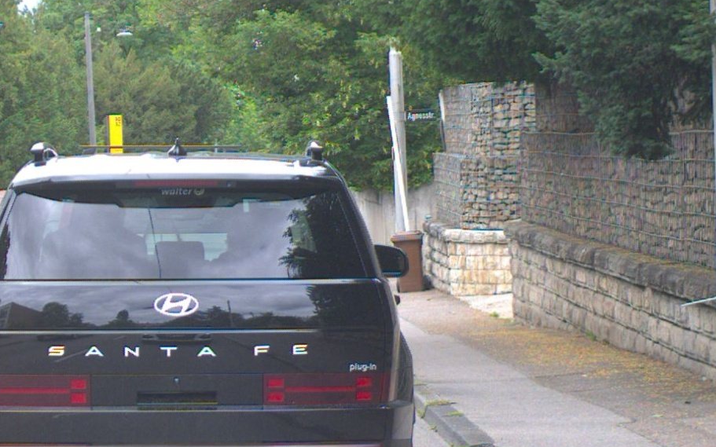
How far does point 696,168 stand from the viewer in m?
21.1

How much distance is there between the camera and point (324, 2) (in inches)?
2115

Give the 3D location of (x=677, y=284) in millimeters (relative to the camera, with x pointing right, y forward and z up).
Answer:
(2449, 20829, -465)

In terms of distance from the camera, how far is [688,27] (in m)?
17.0

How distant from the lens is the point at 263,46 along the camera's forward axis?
1992 inches

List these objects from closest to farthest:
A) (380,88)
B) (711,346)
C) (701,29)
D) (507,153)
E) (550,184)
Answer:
(701,29) < (711,346) < (550,184) < (507,153) < (380,88)

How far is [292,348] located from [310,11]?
45.4 metres

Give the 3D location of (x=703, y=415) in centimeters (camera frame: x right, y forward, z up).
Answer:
(215, 1688, -118)

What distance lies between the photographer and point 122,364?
974cm

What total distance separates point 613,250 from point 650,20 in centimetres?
792

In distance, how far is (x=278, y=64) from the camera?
52.8m

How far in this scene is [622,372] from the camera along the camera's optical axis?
69.4 ft

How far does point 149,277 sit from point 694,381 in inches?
338

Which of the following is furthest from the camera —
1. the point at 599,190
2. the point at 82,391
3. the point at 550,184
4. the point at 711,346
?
the point at 550,184

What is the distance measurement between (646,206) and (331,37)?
1086 inches

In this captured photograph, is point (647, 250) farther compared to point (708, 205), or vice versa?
point (647, 250)

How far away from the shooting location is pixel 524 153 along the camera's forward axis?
37.2 metres

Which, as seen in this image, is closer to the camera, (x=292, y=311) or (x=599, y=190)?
(x=292, y=311)

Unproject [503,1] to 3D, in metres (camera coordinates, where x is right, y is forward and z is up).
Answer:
(1.17, 21.93, 1.78)

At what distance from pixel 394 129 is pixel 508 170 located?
13.8 m

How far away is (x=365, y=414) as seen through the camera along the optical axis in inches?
389

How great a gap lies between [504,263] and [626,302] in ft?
43.0

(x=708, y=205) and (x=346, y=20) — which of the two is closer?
(x=708, y=205)
